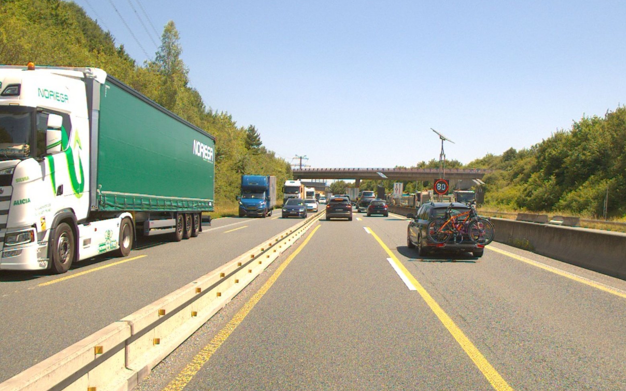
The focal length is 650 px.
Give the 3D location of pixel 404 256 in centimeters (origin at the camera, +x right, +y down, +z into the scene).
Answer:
(243, 156, 1719)

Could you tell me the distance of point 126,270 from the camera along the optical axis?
13.7 metres

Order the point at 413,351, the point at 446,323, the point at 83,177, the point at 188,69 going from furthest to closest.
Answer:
the point at 188,69 > the point at 83,177 > the point at 446,323 > the point at 413,351

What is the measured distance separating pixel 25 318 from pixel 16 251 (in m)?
4.83

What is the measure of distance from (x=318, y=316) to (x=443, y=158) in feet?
136

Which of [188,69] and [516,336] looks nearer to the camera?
[516,336]

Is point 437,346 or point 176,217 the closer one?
point 437,346

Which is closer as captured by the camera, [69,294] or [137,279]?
[69,294]

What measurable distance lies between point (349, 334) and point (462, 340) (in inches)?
49.9

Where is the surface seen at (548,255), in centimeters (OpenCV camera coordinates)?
(665, 162, 1806)

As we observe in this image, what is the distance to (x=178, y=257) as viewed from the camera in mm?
16591

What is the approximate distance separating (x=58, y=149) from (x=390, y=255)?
8774 mm

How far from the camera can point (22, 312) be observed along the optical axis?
8647 millimetres

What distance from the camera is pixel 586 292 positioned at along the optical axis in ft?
35.9

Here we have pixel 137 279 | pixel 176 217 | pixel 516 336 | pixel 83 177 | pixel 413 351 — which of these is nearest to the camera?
pixel 413 351

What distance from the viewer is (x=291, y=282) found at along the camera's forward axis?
12027mm

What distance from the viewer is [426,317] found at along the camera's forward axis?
844 cm

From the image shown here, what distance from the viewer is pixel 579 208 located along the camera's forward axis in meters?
75.2

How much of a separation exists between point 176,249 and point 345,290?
9.27m

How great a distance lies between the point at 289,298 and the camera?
396 inches

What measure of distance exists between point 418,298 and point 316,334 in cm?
313

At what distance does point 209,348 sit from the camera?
6.74 m

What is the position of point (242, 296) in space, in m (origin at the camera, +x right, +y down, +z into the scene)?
(-1.09, 1.50, 10.17)
